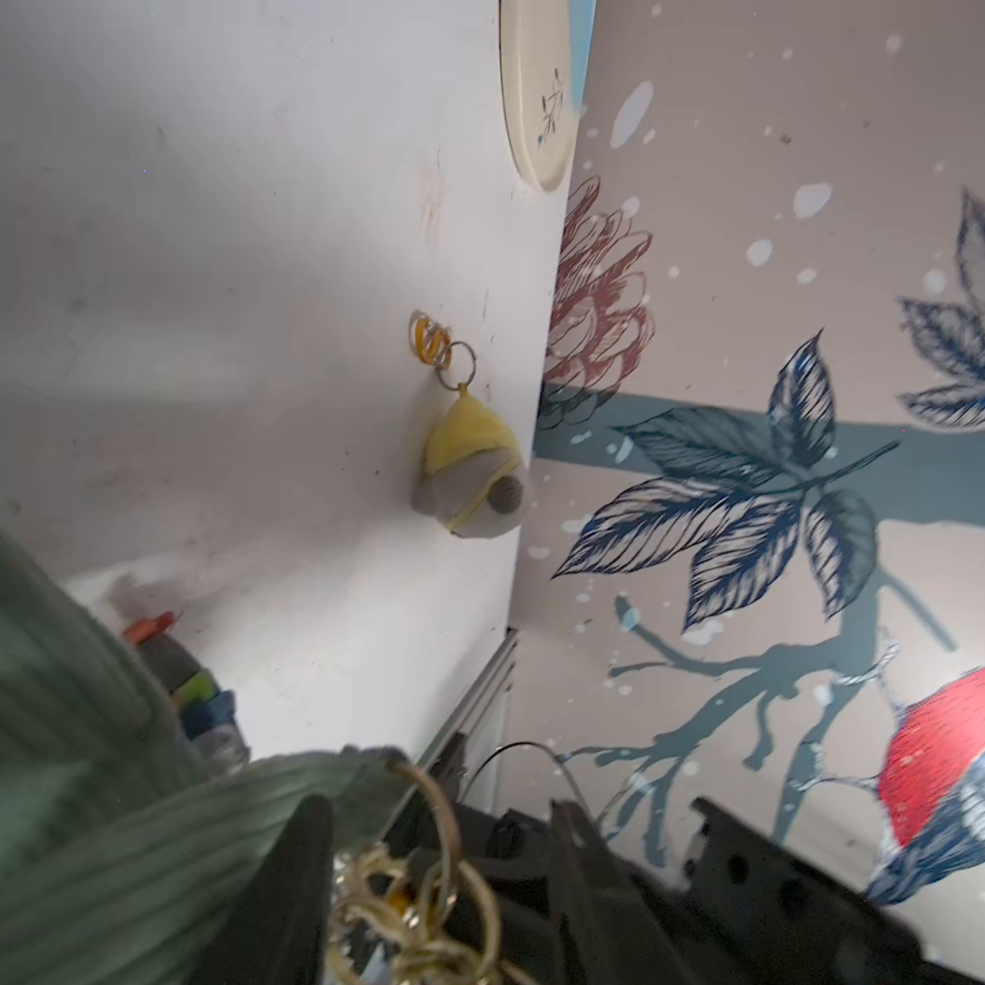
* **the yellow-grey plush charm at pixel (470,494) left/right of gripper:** Right
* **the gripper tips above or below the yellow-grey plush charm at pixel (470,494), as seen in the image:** Below
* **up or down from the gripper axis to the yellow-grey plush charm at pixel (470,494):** Down
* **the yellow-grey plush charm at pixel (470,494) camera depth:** 13.1 in
